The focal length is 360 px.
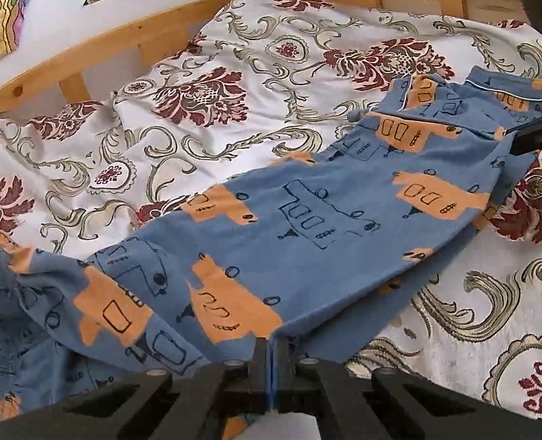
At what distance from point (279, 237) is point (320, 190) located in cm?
6.1

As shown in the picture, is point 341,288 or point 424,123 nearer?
point 341,288

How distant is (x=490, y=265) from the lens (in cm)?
20.2

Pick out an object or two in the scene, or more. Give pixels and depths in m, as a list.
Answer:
- pants [315, 221]: 0.261 m
- bedspread [85, 154]: 0.459 m

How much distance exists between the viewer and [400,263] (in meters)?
0.203

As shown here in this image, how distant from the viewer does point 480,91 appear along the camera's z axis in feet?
1.217

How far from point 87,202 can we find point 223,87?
26.4cm

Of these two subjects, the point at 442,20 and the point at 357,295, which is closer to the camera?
the point at 357,295

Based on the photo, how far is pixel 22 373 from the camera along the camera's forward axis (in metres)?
0.172

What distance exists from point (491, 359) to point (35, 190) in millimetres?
471

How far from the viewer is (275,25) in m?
0.584

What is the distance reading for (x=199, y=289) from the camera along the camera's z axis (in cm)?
21.7

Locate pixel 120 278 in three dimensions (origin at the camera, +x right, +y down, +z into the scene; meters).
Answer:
(-0.094, 0.035, 0.206)

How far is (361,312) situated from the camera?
0.186 meters

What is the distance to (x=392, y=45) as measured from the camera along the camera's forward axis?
1.590ft

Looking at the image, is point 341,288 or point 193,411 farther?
point 341,288

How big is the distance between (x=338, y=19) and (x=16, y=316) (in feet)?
2.162

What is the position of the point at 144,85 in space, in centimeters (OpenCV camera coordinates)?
(-23.5, -25.8, 60.7)
